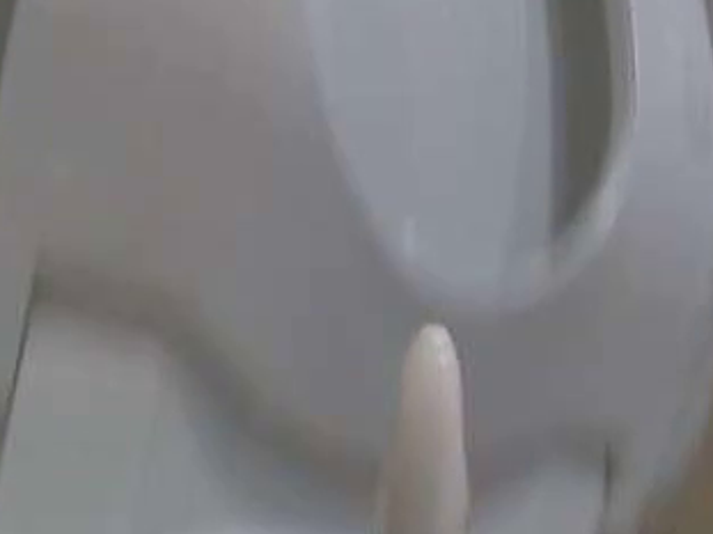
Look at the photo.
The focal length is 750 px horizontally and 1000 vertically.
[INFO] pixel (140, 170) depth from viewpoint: 27.1 centimeters
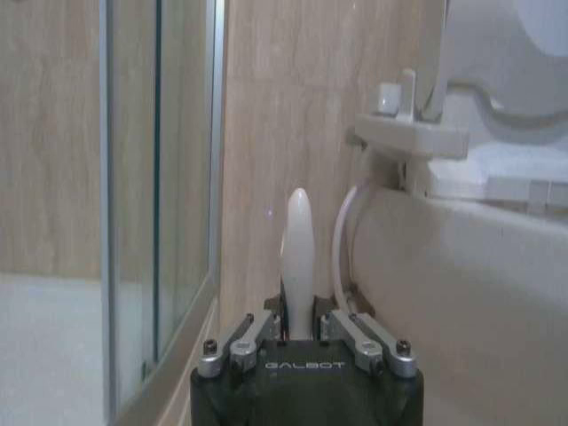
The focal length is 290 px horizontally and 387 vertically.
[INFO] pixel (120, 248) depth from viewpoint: 37.6 centimeters
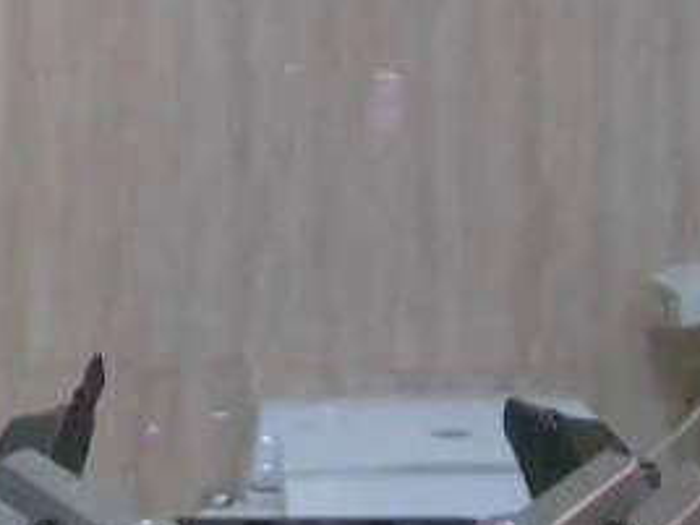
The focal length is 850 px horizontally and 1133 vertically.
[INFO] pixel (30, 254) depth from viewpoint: 105.7 centimeters
